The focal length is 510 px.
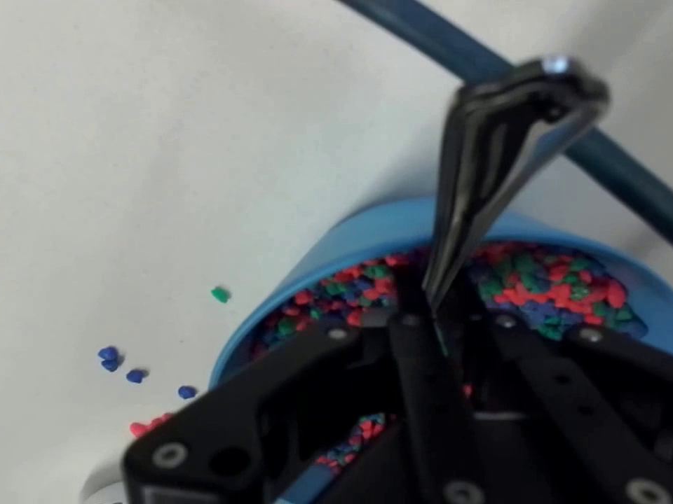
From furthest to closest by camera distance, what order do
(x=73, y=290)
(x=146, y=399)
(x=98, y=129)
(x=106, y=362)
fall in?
1. (x=146, y=399)
2. (x=106, y=362)
3. (x=73, y=290)
4. (x=98, y=129)

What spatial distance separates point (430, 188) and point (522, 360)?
0.114 meters

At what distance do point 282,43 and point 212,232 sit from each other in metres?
0.085

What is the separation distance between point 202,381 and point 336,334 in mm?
184

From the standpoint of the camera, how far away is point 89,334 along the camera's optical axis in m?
0.254

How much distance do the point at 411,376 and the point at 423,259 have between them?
0.070 meters

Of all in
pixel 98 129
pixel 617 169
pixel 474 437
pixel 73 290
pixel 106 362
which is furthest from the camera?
pixel 106 362

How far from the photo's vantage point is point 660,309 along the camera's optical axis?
0.170 metres

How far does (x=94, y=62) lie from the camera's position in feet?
0.570

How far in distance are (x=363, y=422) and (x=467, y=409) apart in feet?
0.502

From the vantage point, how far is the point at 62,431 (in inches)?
11.96

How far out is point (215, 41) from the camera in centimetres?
17.1

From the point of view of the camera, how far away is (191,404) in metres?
0.097

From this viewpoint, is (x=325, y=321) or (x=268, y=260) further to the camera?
(x=268, y=260)

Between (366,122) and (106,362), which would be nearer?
(366,122)

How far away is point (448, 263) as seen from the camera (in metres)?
0.139

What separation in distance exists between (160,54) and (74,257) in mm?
102

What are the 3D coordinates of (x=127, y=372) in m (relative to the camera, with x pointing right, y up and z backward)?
(-0.111, -0.064, -0.272)

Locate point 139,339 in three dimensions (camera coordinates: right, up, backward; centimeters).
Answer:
(-9.9, -4.4, -25.8)

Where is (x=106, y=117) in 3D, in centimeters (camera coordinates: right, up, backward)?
(-8.3, 4.9, -18.6)

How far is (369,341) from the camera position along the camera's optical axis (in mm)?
128

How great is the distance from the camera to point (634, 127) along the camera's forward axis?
196 mm

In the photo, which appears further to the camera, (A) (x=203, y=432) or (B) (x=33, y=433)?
(B) (x=33, y=433)
